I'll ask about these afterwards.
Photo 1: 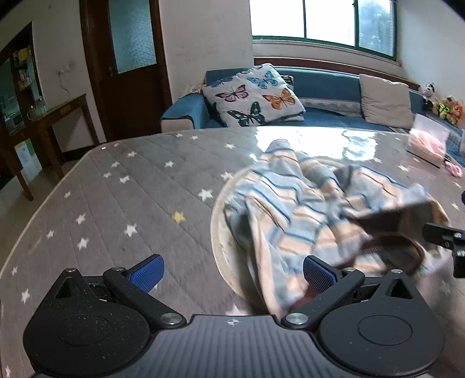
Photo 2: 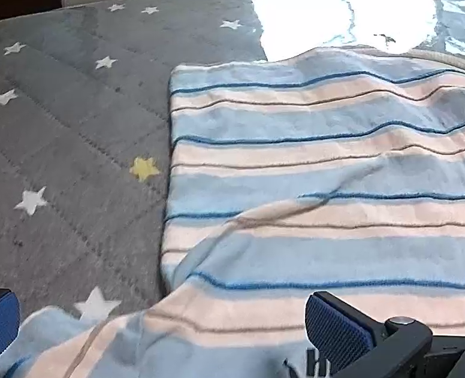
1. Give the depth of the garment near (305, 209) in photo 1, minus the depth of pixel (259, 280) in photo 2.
3.3 inches
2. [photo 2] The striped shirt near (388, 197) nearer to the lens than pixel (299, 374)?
no
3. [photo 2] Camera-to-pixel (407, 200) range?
approximately 9.9 inches
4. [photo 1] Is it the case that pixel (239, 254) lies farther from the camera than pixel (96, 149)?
no
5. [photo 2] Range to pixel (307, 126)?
approximately 12.2 inches
